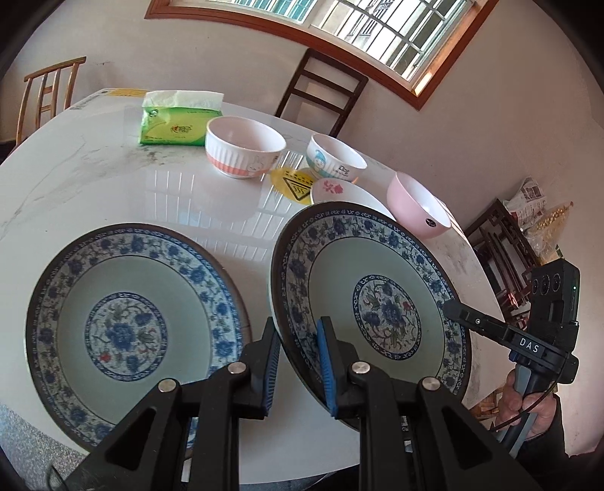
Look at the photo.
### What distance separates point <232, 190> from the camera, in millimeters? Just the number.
287

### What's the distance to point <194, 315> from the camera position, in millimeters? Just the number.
171

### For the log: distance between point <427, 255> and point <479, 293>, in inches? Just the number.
17.8

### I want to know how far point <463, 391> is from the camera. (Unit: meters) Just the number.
0.129

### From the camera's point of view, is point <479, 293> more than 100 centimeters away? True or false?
false

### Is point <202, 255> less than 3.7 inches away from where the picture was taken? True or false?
false

